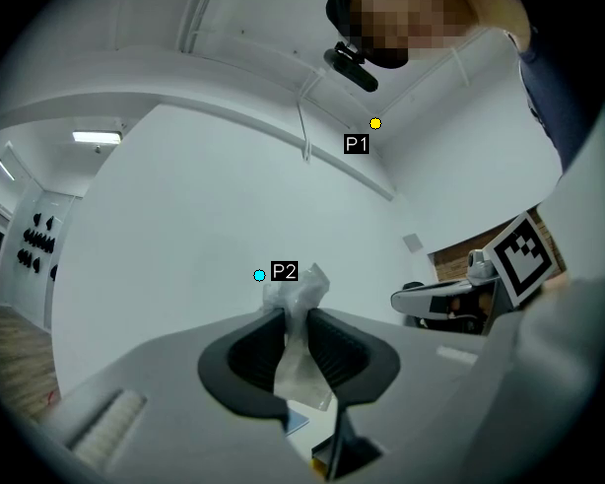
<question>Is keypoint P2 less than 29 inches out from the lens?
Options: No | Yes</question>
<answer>Yes</answer>
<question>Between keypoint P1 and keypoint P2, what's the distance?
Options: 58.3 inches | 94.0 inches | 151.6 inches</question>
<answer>94.0 inches</answer>
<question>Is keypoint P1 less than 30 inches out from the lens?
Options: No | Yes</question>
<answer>No</answer>
